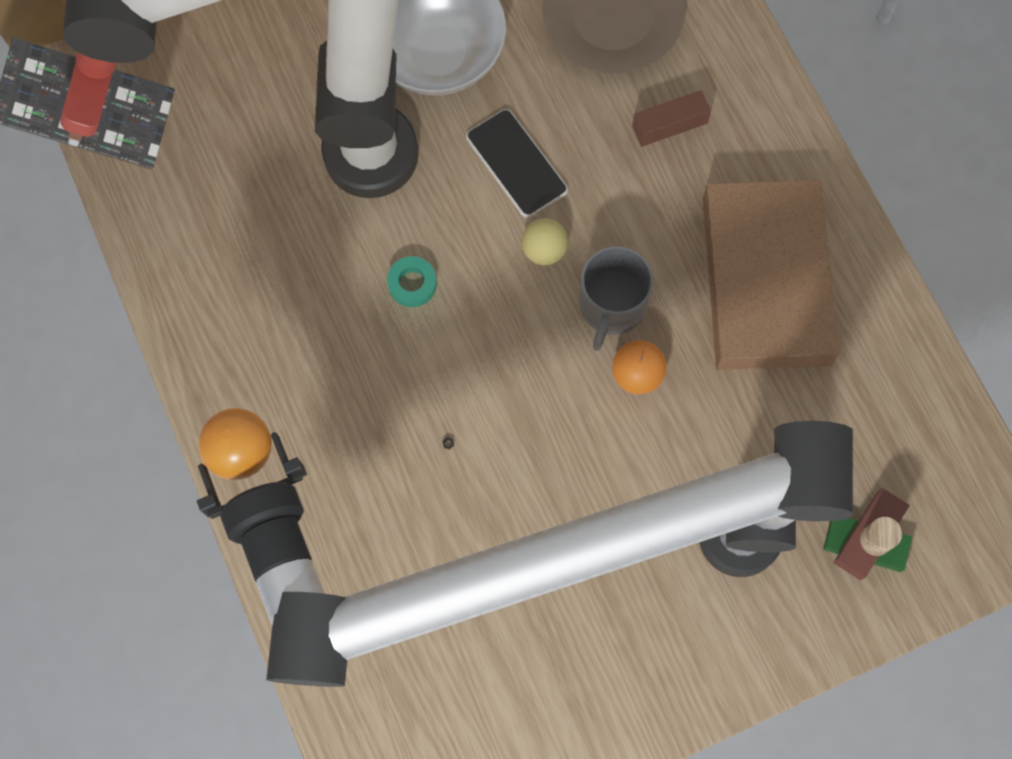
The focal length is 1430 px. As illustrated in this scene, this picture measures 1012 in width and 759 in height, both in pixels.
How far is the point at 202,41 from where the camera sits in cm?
187.1

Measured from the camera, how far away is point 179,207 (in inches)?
71.09

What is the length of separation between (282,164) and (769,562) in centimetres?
77.9

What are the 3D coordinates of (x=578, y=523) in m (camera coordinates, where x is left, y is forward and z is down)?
(-0.067, 1.327, 0.133)

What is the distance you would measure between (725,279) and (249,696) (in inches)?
51.62

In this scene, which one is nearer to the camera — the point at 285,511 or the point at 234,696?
the point at 285,511

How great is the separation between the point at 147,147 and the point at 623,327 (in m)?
0.606

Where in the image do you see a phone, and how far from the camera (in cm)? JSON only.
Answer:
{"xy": [517, 163], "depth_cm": 180.6}

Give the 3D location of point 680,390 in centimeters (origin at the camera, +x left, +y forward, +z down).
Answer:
(-21.0, 172.9, 1.3)

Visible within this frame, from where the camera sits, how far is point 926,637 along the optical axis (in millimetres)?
1642

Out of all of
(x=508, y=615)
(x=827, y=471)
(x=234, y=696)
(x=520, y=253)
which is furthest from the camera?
(x=234, y=696)

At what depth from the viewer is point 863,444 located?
1706 millimetres

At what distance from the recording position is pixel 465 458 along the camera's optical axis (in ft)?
5.608

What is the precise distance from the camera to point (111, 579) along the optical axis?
8.630 ft

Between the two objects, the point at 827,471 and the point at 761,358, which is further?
the point at 761,358

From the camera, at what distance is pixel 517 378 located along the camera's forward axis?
1736 mm

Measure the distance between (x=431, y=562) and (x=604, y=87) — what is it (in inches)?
25.54

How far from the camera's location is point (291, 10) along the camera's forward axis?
6.173 feet
